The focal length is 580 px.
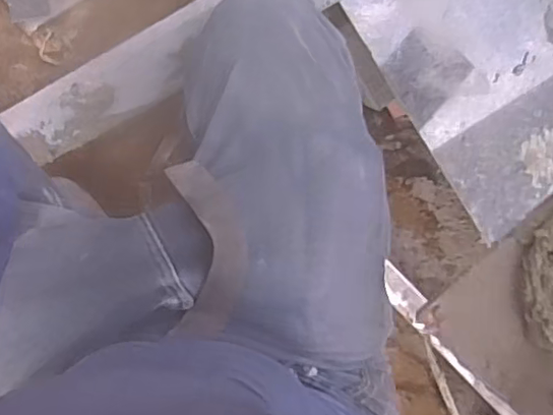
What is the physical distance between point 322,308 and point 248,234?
3.28 inches

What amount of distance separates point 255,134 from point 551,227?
222mm

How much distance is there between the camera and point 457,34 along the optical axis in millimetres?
681

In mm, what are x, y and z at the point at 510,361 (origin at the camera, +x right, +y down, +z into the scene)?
(147, 97, 408)

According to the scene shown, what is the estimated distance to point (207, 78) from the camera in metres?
0.512

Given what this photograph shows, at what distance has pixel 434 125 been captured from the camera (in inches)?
27.62

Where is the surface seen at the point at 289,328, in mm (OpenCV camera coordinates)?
(7, 91, 464)

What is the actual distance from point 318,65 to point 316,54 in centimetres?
1.2

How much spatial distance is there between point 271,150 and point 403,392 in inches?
22.64

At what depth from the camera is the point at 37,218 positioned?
438 mm

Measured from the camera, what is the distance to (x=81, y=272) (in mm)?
421

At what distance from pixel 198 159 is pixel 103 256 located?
124 millimetres

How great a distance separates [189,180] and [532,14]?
1.518 feet

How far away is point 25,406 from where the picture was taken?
30.0cm

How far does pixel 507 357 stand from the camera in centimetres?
40.7

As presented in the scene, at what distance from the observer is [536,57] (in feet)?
2.277

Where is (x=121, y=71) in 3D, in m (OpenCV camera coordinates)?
(-0.184, -0.160, 0.657)

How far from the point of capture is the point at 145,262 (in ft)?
1.443
